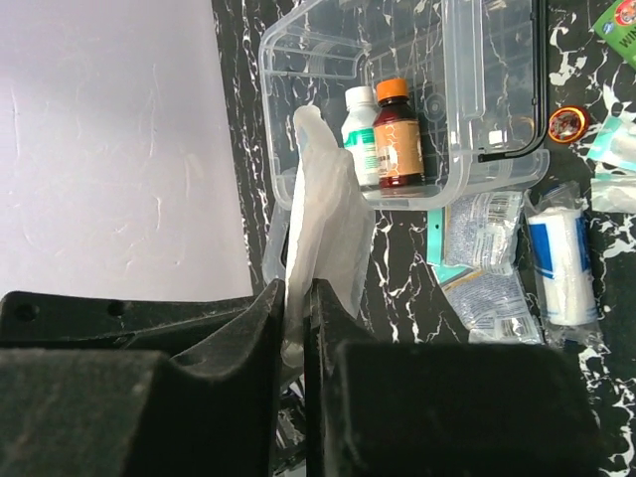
Question: Were both items moved onto the same ray from the camera without changing their distances, which would be the occluded one, the white bottle located at (x=360, y=134) or the wrapped bandage roll?
A: the wrapped bandage roll
B: the white bottle
Answer: B: the white bottle

Question: If you slide a sheet of paper up over the printed photo from its bottom edge, which of the brown bottle located at (x=397, y=134) or the wrapped bandage roll gets hidden first?
A: the brown bottle
B: the wrapped bandage roll
Answer: B: the wrapped bandage roll

Question: After a quarter turn clockwise of the image, which of the wrapped bandage roll or the brown bottle located at (x=397, y=134) lies closer to the left edge?
A: the wrapped bandage roll
B: the brown bottle
Answer: A: the wrapped bandage roll

Question: First claim: the wrapped bandage roll is closer to the camera than the white bottle located at (x=360, y=134). Second claim: the white bottle located at (x=360, y=134) is closer to the camera than the wrapped bandage roll. Which should be accepted, the second claim or the first claim?
A: the first claim
B: the second claim
Answer: A: the first claim

Question: As the camera sees it, on which side, left or right, is the wrapped bandage roll free to be touched without a sideways swipe also catching the brown bottle located at (x=397, y=134)?
A: left
B: right
Answer: B: right

Question: After a horizontal mirror of the image, is the wrapped bandage roll found to the right or left of the brown bottle located at (x=397, y=134)?
A: left
B: right
Answer: A: left

